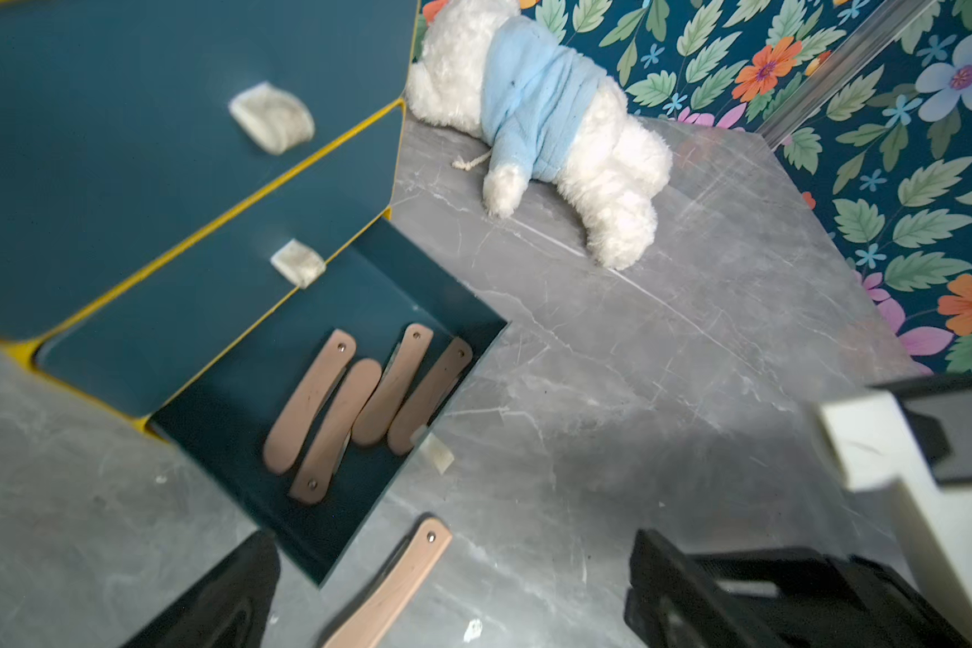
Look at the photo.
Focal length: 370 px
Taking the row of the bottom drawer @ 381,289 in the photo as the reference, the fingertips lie below it.
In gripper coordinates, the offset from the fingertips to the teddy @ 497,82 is 3 cm right, 13 cm up and 36 cm forward.
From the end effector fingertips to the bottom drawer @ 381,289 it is 25 cm.
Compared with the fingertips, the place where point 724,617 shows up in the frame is lower.
